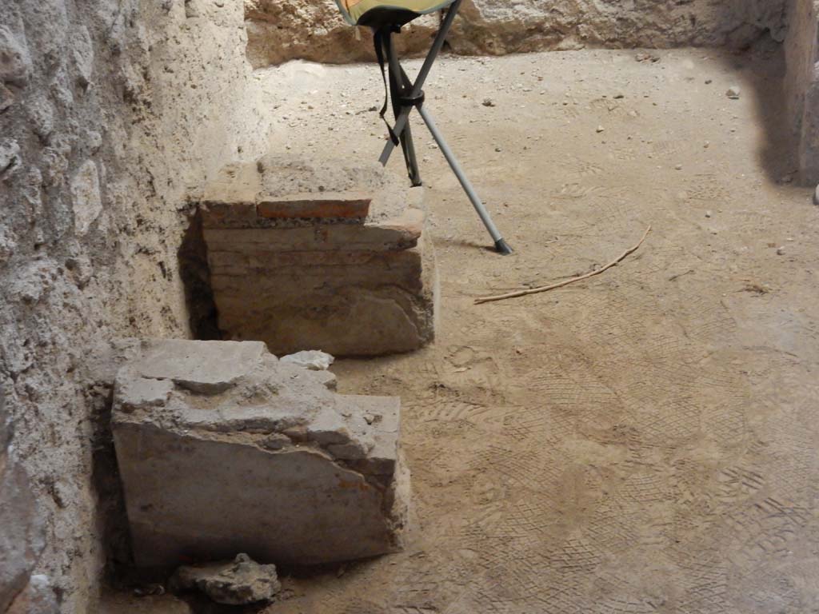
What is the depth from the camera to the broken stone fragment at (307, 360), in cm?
244.2
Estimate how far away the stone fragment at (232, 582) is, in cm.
199.5
